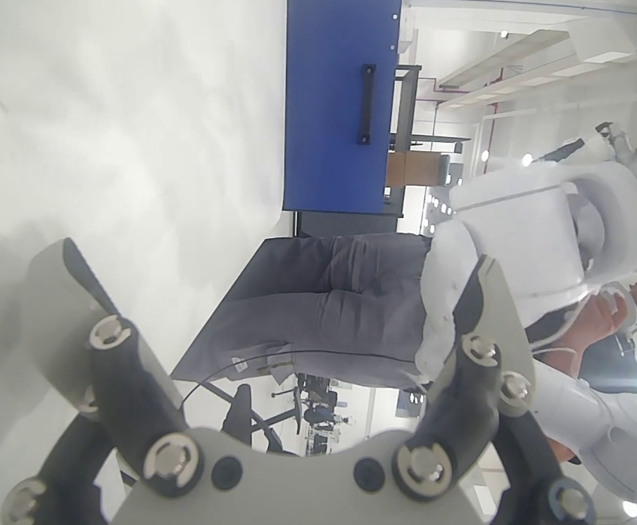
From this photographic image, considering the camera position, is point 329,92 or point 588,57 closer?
point 329,92

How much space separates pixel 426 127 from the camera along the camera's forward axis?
22.597 ft

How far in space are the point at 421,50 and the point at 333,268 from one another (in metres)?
6.542

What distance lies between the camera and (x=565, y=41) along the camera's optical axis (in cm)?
490.0

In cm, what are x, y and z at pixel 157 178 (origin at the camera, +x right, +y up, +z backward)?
(-8.7, 4.6, -17.5)

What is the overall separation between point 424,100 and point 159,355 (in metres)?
7.790

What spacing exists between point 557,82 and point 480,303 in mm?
7365

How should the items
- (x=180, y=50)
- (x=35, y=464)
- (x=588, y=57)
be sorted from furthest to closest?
(x=588, y=57) > (x=180, y=50) > (x=35, y=464)

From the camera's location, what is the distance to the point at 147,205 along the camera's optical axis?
16.9 centimetres

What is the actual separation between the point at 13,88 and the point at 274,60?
1.364ft

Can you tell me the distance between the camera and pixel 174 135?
0.621ft

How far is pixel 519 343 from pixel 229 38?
29.6 centimetres

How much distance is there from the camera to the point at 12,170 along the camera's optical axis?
91mm

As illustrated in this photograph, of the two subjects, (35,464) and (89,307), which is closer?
(89,307)

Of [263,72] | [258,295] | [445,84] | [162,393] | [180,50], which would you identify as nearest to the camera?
[162,393]

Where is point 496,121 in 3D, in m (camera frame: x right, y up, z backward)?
(3.588, 2.840, -6.700)

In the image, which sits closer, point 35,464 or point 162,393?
point 162,393

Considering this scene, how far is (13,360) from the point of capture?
0.099 metres

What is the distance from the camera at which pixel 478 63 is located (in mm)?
5973

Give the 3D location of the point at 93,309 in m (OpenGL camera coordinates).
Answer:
(-0.057, -0.012, -0.081)

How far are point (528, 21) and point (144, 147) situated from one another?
5912 mm

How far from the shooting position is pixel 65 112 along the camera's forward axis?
108 millimetres

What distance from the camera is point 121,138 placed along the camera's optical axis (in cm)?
14.2
